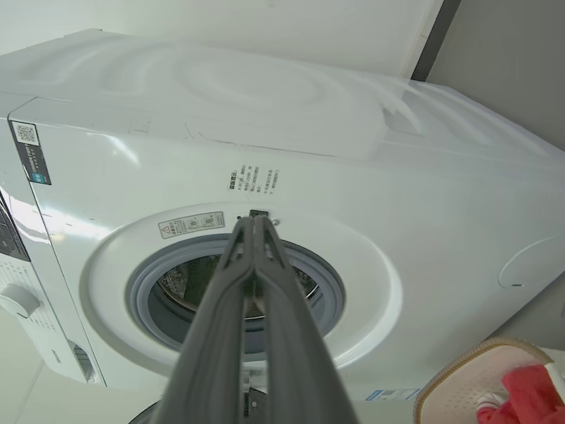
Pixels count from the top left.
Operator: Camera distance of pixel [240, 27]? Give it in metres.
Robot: 0.735 metres
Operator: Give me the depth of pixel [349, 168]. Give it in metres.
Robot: 0.299 metres
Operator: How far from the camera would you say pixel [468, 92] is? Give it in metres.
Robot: 0.718 metres
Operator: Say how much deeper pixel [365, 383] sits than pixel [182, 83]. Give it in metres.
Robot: 0.253 metres
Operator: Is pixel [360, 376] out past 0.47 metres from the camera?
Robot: yep
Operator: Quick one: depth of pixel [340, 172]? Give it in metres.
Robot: 0.301 metres
